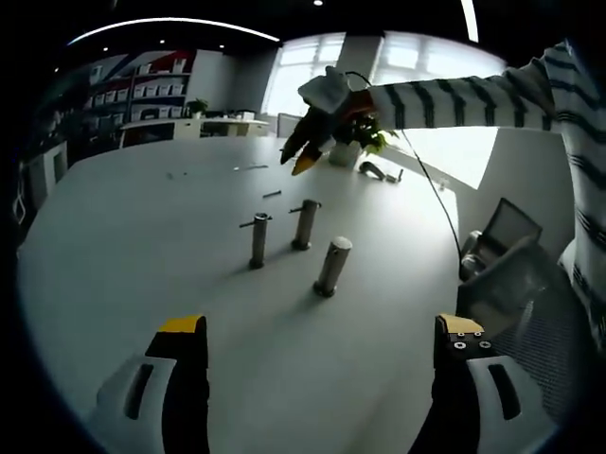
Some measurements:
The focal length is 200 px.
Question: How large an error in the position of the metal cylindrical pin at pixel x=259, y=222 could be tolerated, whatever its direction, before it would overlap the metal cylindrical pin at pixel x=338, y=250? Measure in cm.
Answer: 6.1

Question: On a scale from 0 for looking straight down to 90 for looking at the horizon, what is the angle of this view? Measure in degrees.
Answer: 60

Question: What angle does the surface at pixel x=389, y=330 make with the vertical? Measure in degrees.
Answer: 90

